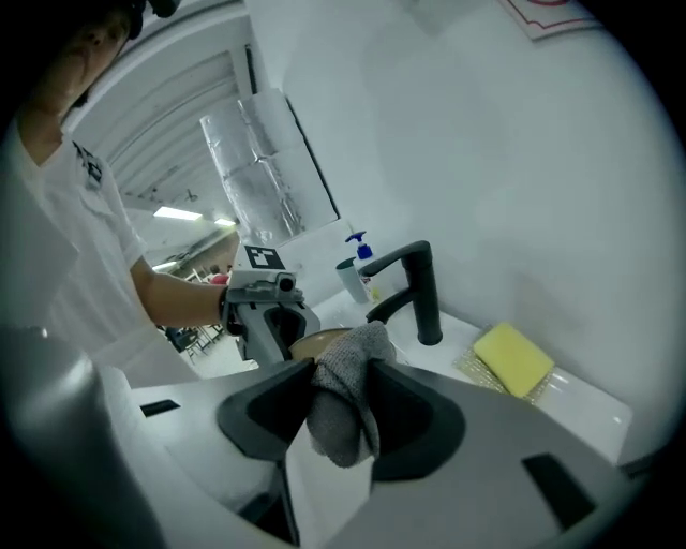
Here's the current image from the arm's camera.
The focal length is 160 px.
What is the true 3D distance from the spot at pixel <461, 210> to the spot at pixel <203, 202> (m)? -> About 4.175m.
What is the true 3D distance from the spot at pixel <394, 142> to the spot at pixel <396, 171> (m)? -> About 0.056m.
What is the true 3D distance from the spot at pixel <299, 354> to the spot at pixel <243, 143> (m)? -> About 0.767m.
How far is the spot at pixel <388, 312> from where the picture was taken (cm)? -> Maybe 21.6cm.
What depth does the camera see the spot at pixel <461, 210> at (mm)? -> I'd say 203mm.
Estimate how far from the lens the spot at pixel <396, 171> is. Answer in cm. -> 27.7cm from the camera.
